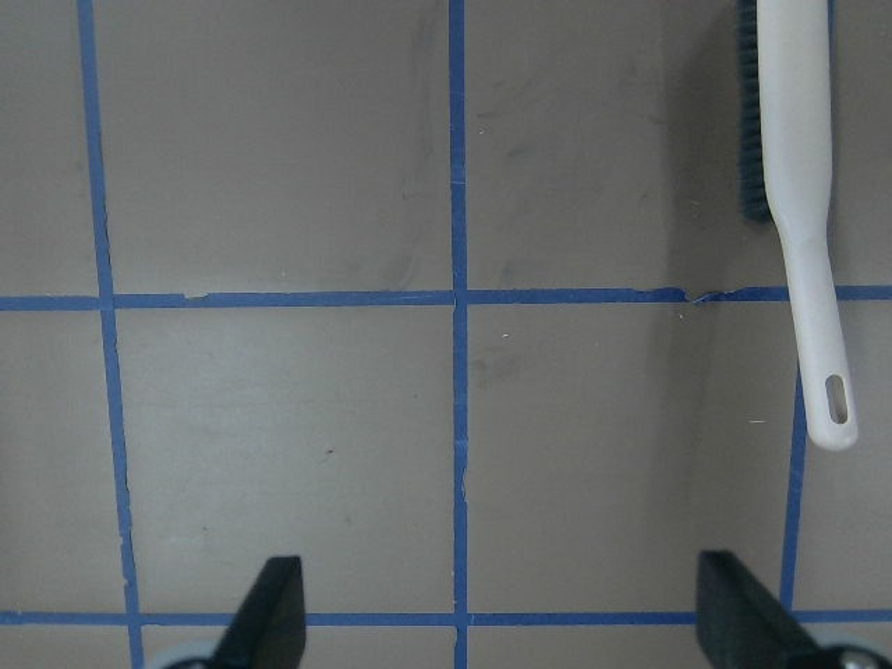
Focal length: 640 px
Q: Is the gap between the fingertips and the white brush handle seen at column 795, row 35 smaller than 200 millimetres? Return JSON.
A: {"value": false}
